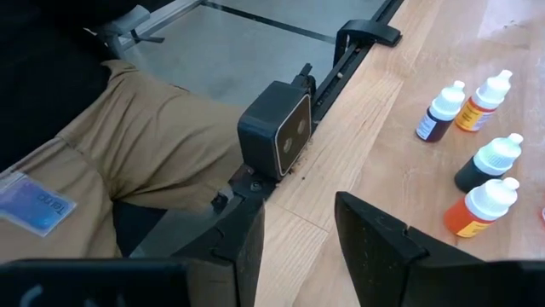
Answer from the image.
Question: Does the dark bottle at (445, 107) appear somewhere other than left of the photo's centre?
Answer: yes

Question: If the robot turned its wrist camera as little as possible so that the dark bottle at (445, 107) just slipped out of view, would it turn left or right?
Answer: left

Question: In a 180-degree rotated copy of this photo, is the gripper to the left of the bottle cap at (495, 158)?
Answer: no

